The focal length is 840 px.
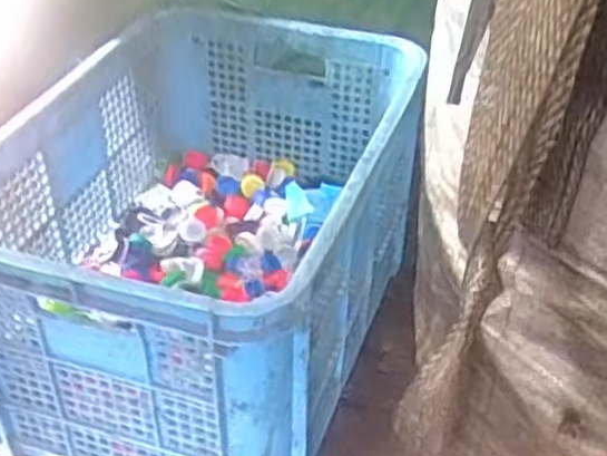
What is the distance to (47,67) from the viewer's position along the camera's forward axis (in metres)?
1.032

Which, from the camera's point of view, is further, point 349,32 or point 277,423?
point 349,32

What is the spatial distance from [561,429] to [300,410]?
8.90 inches

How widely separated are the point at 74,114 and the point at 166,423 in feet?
1.101

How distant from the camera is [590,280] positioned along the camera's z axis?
571mm

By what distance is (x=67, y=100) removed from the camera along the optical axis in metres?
0.852

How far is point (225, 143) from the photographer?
1095 mm

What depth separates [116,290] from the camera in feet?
2.109

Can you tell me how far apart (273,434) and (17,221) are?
1.078ft

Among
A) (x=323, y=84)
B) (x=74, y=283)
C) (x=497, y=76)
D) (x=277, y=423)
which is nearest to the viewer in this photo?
(x=497, y=76)

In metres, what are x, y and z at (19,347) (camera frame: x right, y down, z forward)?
(-0.250, 0.105, 0.740)

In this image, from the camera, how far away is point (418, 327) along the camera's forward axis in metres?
0.868

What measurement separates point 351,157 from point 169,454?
0.462m

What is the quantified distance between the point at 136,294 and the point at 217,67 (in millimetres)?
445

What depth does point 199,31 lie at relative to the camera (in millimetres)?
966

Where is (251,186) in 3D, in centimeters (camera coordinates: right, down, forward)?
(-6.6, -5.2, 106.5)

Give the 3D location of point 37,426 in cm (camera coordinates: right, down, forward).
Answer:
(-25.8, 19.2, 81.1)

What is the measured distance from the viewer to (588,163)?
0.534 m

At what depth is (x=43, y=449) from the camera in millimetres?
829

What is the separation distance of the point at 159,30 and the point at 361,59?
231 millimetres

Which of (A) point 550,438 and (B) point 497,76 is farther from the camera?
(A) point 550,438

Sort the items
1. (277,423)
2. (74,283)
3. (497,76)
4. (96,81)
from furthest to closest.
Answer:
1. (96,81)
2. (277,423)
3. (74,283)
4. (497,76)

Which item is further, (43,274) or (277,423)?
(277,423)
